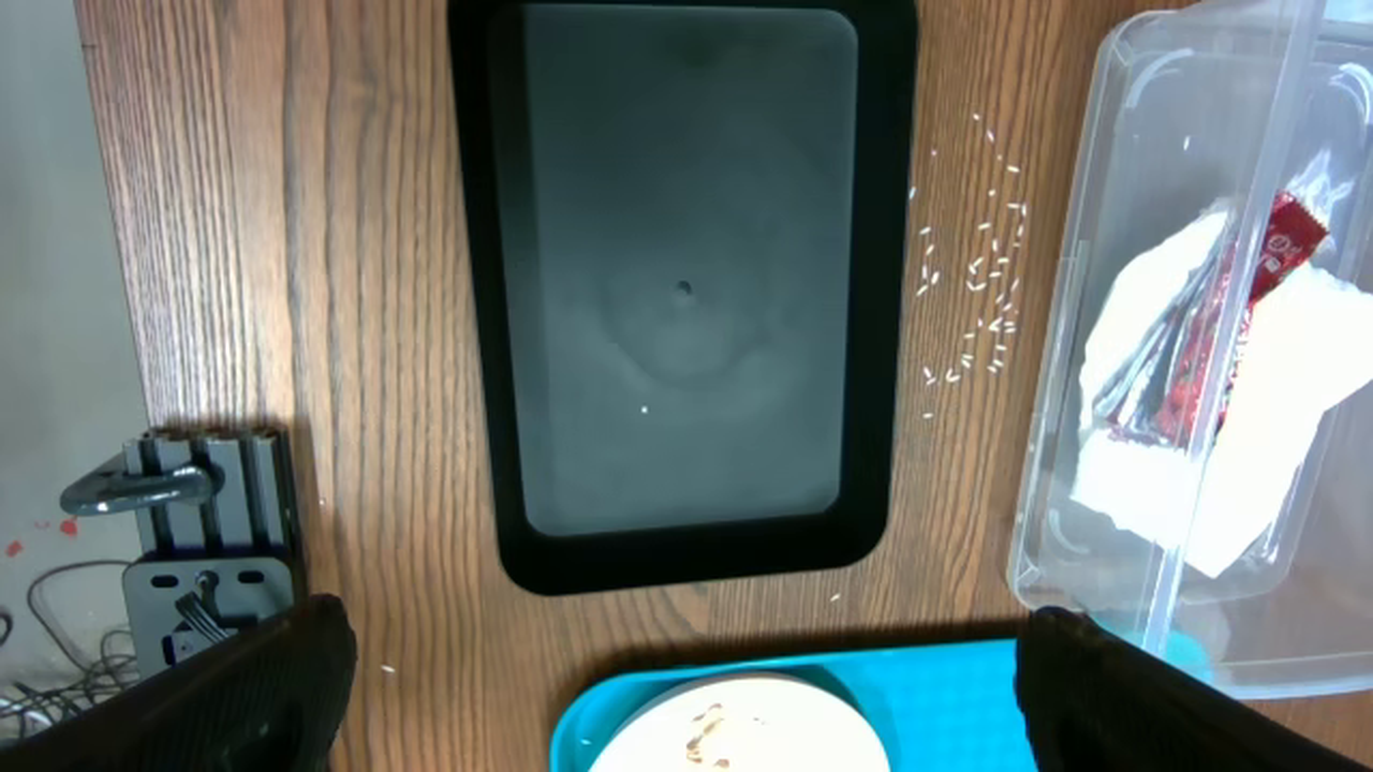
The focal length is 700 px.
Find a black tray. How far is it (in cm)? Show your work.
Pixel: (683, 129)
Edge pixels: (475, 297), (899, 297)
Size in the image = 899 - 475 = 424 px
Actual size ≈ 20.7 cm
Distance = focal length · actual size / size in the image = 700 · 20.7 / 424 = 34.2 cm
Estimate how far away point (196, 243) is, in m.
0.30
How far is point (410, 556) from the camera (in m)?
0.35
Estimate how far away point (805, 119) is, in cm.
32.4
